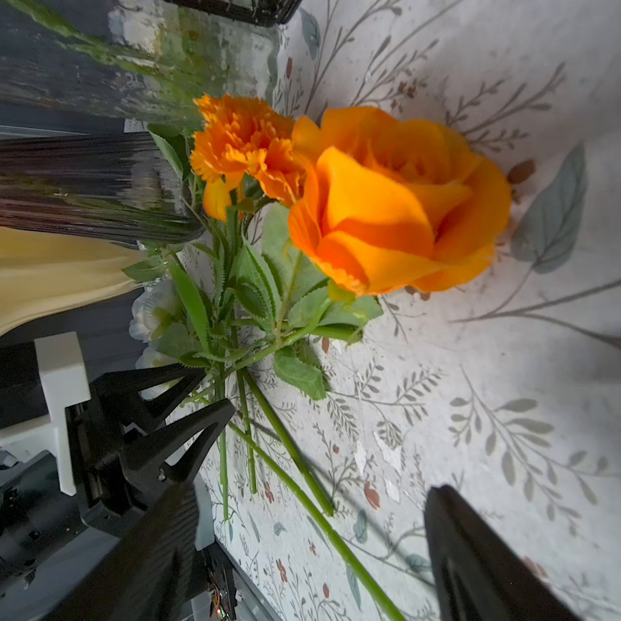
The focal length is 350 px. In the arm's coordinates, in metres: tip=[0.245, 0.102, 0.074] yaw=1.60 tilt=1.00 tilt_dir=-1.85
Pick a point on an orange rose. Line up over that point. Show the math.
Orange rose: at (396, 198)
Spot straight below the gripper: (469, 424)
Error right in the picture ≈ 0.001 m
Error up in the picture ≈ 0.075 m
Picture right, in the arm's axes = (cos(yaw), sin(yaw)) = (cos(1.60), sin(1.60)) = (-0.029, 1.000)
Picture up, in the arm's axes = (-sin(yaw), cos(yaw)) = (-1.000, -0.029)
Move = error right · picture right + error up · picture up = 0.001 · (-0.029, 1.000) + 0.075 · (-1.000, -0.029) = (-0.075, -0.001) m
New position = tip + move = (0.245, 0.102) + (-0.075, -0.001) = (0.170, 0.101) m
Distance to move = √((-0.075)² + (-0.001)²) = 0.075 m
Lined up before moving (within 0.02 m)? 0.075 ≥ 0.02, so no
